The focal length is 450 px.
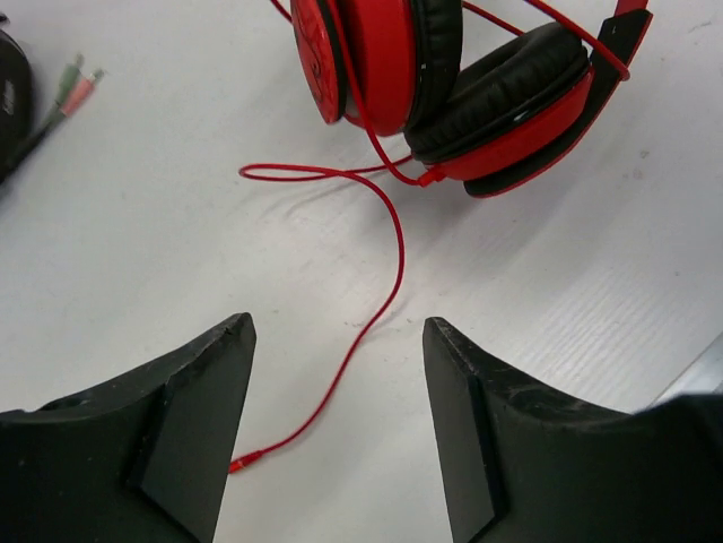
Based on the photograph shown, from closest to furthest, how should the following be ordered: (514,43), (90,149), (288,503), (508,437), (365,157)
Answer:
(508,437)
(514,43)
(288,503)
(365,157)
(90,149)

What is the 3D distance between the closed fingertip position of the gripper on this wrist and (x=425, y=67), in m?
0.11

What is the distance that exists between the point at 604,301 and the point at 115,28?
0.43m

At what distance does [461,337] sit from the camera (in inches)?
4.62

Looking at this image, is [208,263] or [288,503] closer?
[288,503]

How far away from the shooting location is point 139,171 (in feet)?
1.10

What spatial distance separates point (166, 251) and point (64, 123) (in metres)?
0.15

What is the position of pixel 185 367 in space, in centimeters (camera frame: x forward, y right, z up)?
(9.7, -3.7, -2.0)

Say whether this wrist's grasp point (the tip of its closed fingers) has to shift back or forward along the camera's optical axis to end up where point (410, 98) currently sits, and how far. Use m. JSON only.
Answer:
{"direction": "forward", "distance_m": 0.032}

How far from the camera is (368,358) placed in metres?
0.29

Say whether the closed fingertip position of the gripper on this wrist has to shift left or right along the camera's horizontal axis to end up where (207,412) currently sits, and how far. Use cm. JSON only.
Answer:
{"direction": "left", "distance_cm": 3.0}

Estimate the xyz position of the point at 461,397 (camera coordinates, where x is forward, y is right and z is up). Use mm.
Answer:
(99, 24, -27)

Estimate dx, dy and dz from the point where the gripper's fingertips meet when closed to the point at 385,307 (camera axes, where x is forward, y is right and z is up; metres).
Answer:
(0.141, 0.027, -0.004)

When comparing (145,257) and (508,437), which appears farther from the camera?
(145,257)

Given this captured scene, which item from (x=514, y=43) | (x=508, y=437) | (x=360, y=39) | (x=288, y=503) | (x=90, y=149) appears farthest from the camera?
(x=90, y=149)

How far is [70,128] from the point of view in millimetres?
352

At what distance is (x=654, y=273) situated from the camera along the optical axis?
0.898 ft

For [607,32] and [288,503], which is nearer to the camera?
[607,32]

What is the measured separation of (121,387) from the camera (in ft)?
0.28

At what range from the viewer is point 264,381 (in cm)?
29.3

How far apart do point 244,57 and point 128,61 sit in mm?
99

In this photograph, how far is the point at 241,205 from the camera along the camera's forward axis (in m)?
0.32

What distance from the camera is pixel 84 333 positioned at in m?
0.32

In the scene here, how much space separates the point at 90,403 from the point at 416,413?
0.746ft

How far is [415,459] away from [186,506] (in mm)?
201

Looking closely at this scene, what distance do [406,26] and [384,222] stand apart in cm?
15.1

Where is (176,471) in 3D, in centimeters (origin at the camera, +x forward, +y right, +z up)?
(9.0, -3.6, -4.0)
